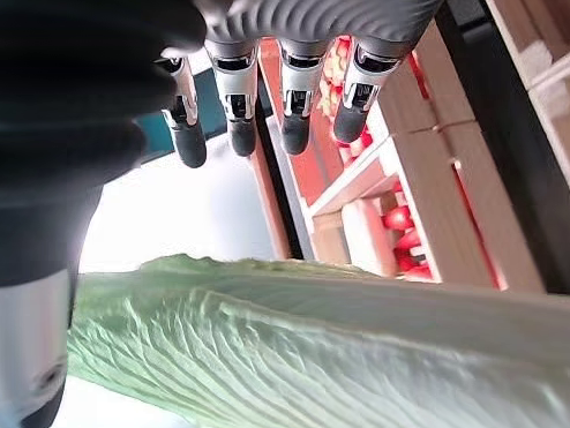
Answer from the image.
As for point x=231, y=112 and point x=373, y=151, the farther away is point x=373, y=151.
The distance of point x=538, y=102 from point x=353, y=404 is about 511 millimetres.
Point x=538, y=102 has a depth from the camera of 473 millimetres.
